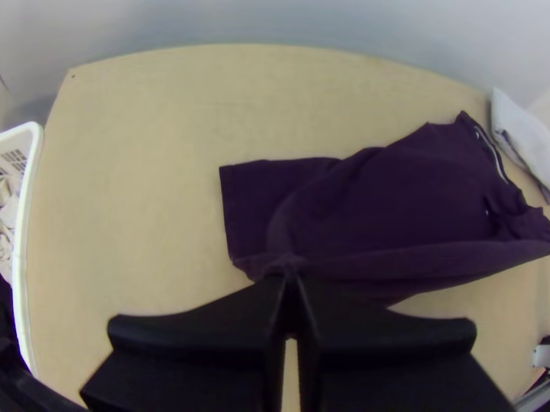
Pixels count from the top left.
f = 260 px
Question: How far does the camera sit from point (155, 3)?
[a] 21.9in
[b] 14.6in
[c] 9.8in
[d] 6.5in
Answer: [b] 14.6in

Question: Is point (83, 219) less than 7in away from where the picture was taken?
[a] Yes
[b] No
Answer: [b] No

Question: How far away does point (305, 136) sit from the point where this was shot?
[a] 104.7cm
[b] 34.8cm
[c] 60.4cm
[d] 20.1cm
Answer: [b] 34.8cm

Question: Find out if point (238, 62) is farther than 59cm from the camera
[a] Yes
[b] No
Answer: [b] No

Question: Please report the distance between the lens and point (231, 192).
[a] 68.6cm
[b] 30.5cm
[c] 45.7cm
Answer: [b] 30.5cm

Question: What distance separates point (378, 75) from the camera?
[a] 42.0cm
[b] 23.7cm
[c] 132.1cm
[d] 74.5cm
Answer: [a] 42.0cm

